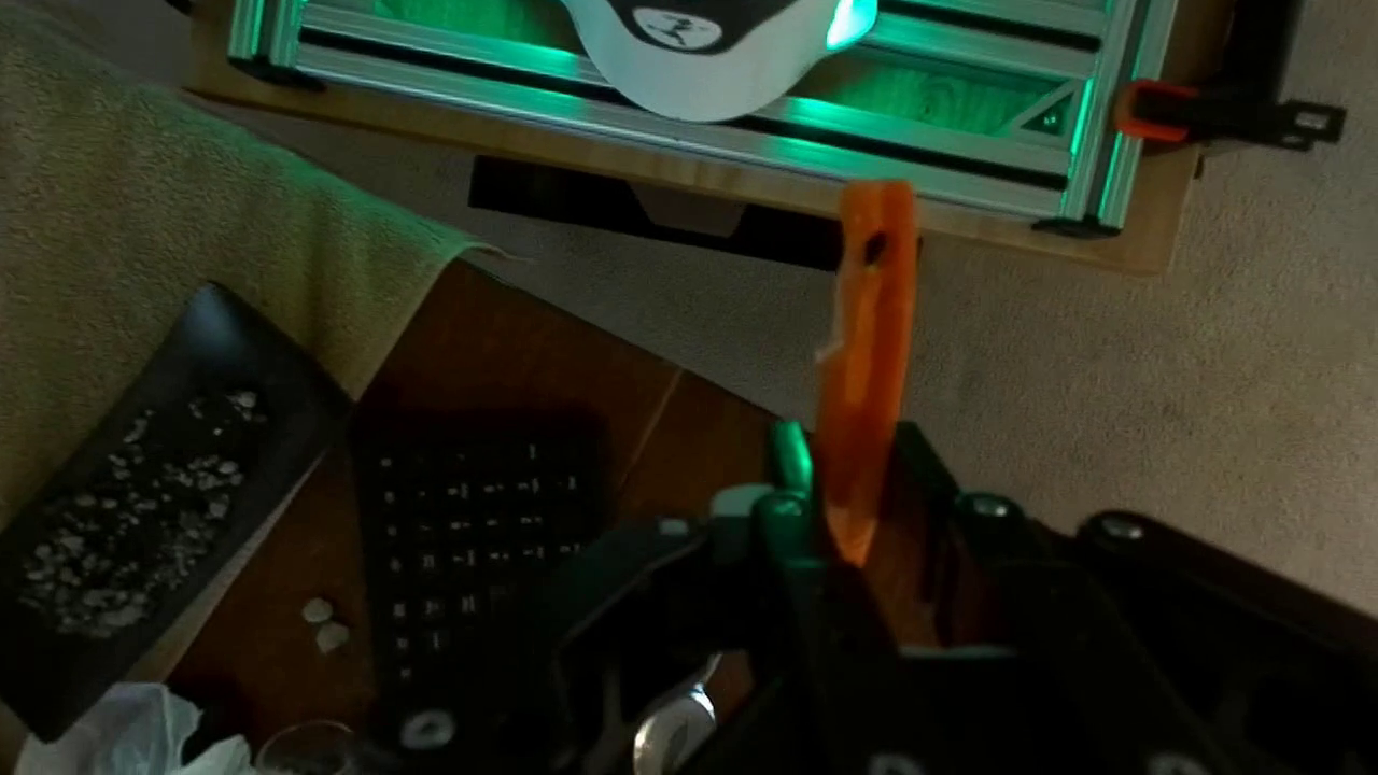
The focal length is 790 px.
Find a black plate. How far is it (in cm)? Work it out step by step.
Position in the image: (247, 342)
Opposite edges: (68, 458), (225, 586)
Size in the image = √((225 - 68)² + (586 - 458)²) = 203 px
Real size ≈ 10.7 cm
Distance = focal length × real size / size in the image = 790 × 10.7 / 203 = 41.6 cm
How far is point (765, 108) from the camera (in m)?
0.435
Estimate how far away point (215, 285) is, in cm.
39.9
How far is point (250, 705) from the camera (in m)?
0.466
